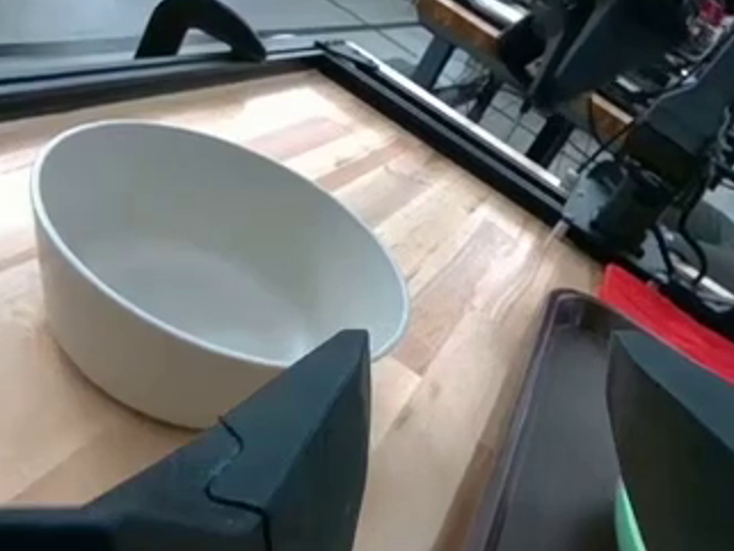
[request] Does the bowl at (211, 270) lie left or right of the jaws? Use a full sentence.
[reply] The side of the gripper that the bowl at (211, 270) is on is the left.
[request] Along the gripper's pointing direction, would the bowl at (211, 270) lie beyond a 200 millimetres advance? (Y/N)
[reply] Y
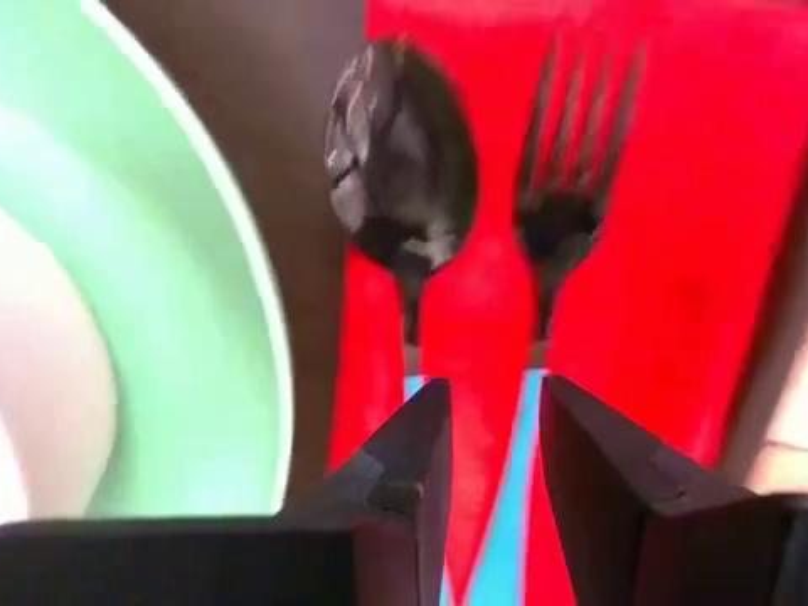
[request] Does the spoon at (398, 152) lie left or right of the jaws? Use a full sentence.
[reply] The side of the gripper that the spoon at (398, 152) is on is the left.
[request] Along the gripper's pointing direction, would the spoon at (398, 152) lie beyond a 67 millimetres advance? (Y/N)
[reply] N
